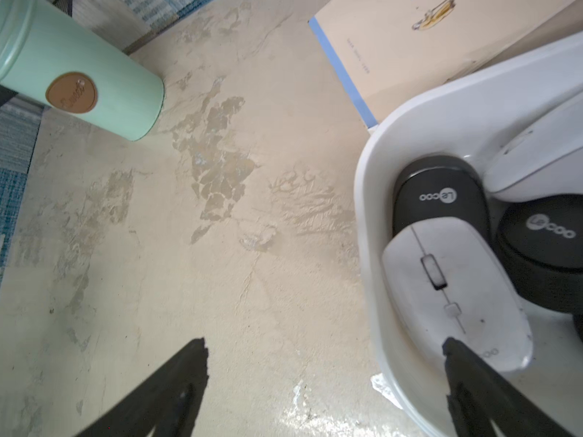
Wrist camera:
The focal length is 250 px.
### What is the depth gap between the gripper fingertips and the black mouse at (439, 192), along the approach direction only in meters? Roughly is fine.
The black mouse at (439, 192): 0.08 metres.

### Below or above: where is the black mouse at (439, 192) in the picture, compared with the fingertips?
In the picture, the black mouse at (439, 192) is above the fingertips.

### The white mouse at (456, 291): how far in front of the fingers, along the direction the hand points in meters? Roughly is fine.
Roughly 0.03 metres.

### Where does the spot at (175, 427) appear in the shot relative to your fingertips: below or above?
The spot at (175, 427) appears below the fingertips in the shot.

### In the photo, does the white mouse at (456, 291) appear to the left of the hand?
No

